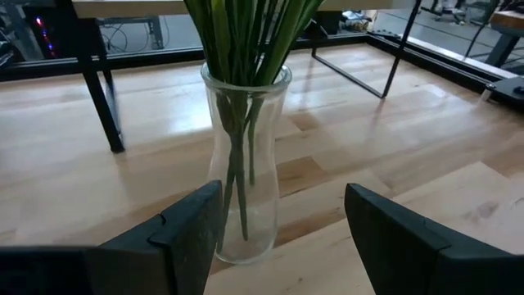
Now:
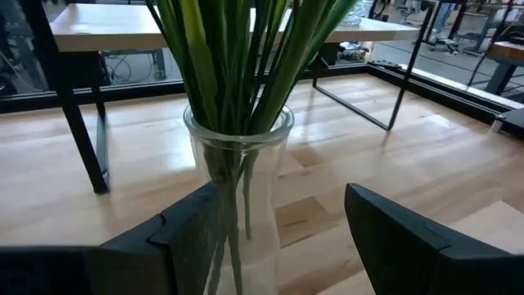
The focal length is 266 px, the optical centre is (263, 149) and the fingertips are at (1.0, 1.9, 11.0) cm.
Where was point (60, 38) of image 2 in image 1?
[77, 4]
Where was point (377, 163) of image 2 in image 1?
[370, 128]
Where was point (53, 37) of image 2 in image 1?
[72, 3]
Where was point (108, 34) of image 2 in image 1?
[119, 2]
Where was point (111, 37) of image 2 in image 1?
[123, 4]
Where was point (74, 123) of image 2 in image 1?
[93, 87]
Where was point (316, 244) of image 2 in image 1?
[310, 195]
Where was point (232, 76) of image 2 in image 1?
[241, 37]
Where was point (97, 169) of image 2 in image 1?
[113, 130]
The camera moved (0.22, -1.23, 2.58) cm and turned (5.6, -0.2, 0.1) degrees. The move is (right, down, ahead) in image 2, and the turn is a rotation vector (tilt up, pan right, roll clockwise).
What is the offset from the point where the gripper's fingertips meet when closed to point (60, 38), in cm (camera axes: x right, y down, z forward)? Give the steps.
In image 1: (77, 4)
Lens distortion: small
Corrected for the turn = (77, 4) rotated by (-5.6, 0.2, -0.1) degrees = (87, 37)
Disparity in x = 87 - 60 = 27 px
Pixels from centre = 87 - 263 = -176 px
Depth = (focal length * move right - pixels from centre * move ahead) / disparity = (266 * 0.22 - (-176) * 2.58) / 27 = (58.52 - (-454.08)) / 27 = 512.6 / 27 = 19.0 cm
Right of the camera ~ -14.8 cm
Down from the camera ~ -8.1 cm
From the fingertips = (right, down, depth) - fingertips = (-14.8, -8.1, 19.0) - (1.0, 1.9, 11.0) = (-15.8, -10.0, 8.0) cm
Between the fingers? no
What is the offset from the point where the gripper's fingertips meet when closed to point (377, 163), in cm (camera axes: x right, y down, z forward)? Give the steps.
In image 1: (370, 128)
Lens distortion: small
Corrected for the turn = (370, 128) rotated by (-5.6, 0.2, -0.1) degrees = (371, 154)
Disparity in y = 154 - 163 = -9 px, too small to triangulate
Depth ~ 33.9 cm
Right of the camera = (x - centre x) * depth / focal length = (377 - 263) * 33.9 / 266 = 14.5 cm
Down from the camera = (y - centre y) * depth / focal length = (163 - 149) * 33.9 / 266 = 1.8 cm
From the fingertips = (right, down, depth) - fingertips = (14.5, 1.8, 33.9) - (1.0, 1.9, 11.0) = (13.5, -0.1, 22.9) cm
Between the fingers? no
